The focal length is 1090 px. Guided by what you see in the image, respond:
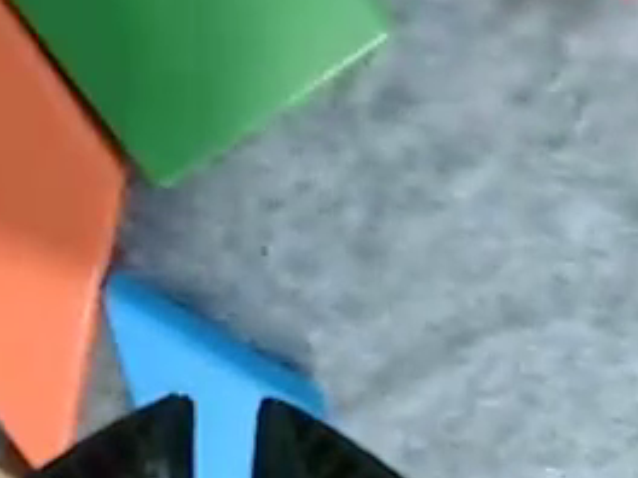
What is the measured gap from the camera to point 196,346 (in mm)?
140

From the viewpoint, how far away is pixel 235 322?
149mm

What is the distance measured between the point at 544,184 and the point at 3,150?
6.9 centimetres

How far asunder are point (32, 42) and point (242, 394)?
52mm

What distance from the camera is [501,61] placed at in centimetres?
13.8

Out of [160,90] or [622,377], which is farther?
[622,377]

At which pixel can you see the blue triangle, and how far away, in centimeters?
[192,348], 14.0 centimeters

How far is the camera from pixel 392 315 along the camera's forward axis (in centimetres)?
14.9

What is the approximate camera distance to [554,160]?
143mm

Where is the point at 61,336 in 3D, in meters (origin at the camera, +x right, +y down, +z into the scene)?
(-0.033, 0.013, 0.140)

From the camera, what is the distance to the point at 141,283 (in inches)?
5.64

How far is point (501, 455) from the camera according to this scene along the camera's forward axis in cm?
15.7

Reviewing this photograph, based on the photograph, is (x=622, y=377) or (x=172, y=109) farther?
(x=622, y=377)

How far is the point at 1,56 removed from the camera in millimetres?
127

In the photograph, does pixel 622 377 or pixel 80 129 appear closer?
pixel 80 129

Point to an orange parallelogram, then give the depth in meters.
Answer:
[15, 216], 0.134 meters

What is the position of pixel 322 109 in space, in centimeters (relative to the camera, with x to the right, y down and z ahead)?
(0.0, -1.7, 13.9)

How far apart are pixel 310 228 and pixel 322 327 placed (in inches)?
0.57

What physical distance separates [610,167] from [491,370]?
3.2 cm
